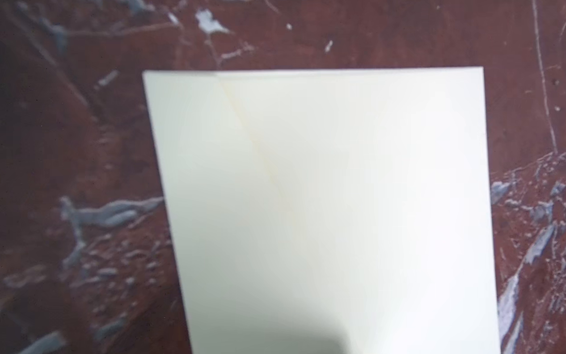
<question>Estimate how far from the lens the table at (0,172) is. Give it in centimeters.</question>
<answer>8.4 centimeters</answer>
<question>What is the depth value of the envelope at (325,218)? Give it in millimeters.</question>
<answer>95 millimeters</answer>
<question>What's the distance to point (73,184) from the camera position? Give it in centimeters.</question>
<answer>8.6 centimeters</answer>
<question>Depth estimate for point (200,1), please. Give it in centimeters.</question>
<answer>9.2 centimeters</answer>
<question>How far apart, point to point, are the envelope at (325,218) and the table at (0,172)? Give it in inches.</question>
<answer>3.2 inches</answer>
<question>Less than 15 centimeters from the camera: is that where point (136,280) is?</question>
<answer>yes</answer>
